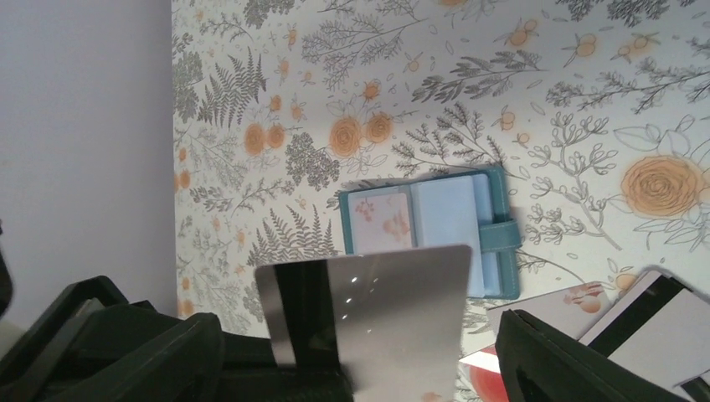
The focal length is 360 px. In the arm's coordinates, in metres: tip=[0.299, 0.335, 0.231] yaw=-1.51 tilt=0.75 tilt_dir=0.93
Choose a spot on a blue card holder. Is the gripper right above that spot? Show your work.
Blue card holder: at (494, 282)
Where the gripper would land: (368, 329)
Gap right in the image: about -0.027 m (measured in the arm's xy plane; from this camera angle, the point appears right of the landing spot)
Gap up in the image: about -0.025 m (measured in the arm's xy plane; from this camera angle, the point appears above the landing spot)
Image right, in the arm's axes = (cos(yaw), sin(yaw)) = (cos(-1.51), sin(-1.51)) = (0.061, -0.998)
Image up, in the arm's axes = (-sin(yaw), cos(yaw)) = (0.998, 0.061)
Move = gap right * image right + gap up * image up = -0.027 * (0.061, -0.998) + (-0.025) * (0.998, 0.061) = (-0.027, 0.025) m
Goal = tip + move = (0.299, 0.335) + (-0.027, 0.025) = (0.272, 0.360) m
Length of the move = sqrt((-0.027)^2 + 0.025^2) = 0.037 m
Lined up (within 0.02 m)? 0.037 >= 0.02, so no
